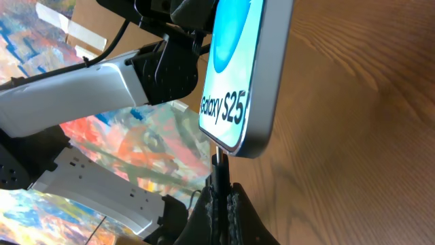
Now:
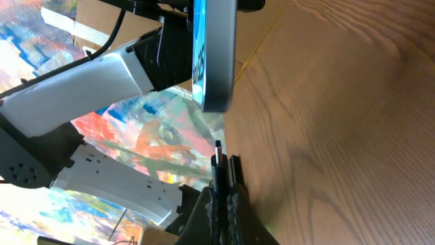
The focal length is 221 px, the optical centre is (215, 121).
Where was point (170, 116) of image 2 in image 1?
[157, 123]
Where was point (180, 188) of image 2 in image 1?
[163, 198]
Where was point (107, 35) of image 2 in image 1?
[101, 38]
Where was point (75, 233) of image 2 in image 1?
[40, 238]
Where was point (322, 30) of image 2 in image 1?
[311, 57]
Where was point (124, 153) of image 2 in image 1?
[105, 157]
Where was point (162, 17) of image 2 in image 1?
[166, 35]
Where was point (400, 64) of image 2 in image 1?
[378, 98]
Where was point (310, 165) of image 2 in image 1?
[292, 184]
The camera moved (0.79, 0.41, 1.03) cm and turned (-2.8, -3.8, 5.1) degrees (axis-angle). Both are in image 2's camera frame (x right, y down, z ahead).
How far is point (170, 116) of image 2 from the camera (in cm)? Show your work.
Same point in image 1: (157, 123)
Lens distortion: small
Without the rotation = (157, 123) rotated by (2.8, 3.8, -5.1) degrees = (172, 117)
Shift in x = 172 - 170 = 2 px, too small to triangulate
Estimated depth: about 98.7 cm
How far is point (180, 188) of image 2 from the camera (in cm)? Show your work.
Same point in image 1: (163, 198)
Lens distortion: small
Without the rotation = (163, 198) rotated by (2.8, 3.8, -5.1) degrees = (185, 189)
Shift in x = 185 - 180 = 5 px, too small to triangulate
Estimated depth: about 41.2 cm
